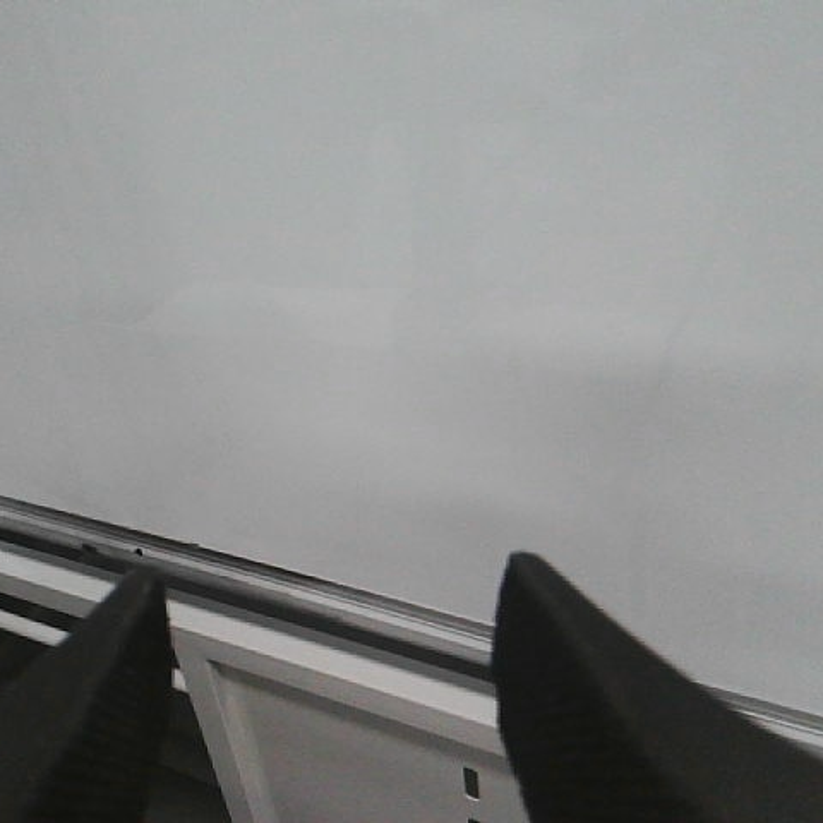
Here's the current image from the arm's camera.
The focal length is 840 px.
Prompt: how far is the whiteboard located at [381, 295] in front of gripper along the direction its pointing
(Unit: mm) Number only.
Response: 148

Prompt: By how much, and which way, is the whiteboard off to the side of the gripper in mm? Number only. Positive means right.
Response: 15

